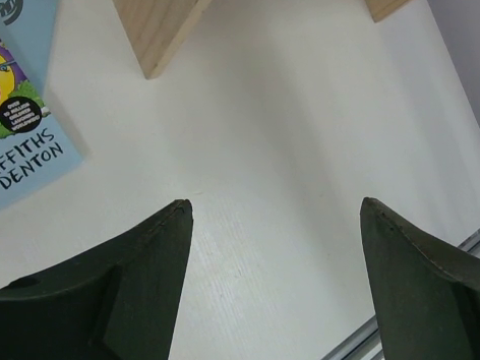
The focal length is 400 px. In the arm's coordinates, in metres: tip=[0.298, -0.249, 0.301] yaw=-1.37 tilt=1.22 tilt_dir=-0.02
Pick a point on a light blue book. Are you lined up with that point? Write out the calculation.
Light blue book: pixel (6, 146)
Where the gripper would land if lowered vertically: (132, 250)
Offset right in the picture ≈ -0.116 m
Offset up in the picture ≈ 0.079 m
Picture right, in the arm's axes = (cos(yaw), sin(yaw)) = (cos(-1.37), sin(-1.37)) = (0.199, -0.980)
Picture up, in the arm's axes = (-sin(yaw), cos(yaw)) = (0.980, 0.199)
Move = offset right · picture right + offset up · picture up = -0.116 · (0.199, -0.980) + 0.079 · (0.980, 0.199) = (0.054, 0.129) m
New position = tip + move = (0.298, -0.249) + (0.054, 0.129) = (0.352, -0.120) m
Distance to move = √(0.054² + 0.129²) = 0.140 m
Lined up (within 0.02 m)? 0.140 ≥ 0.02, so no
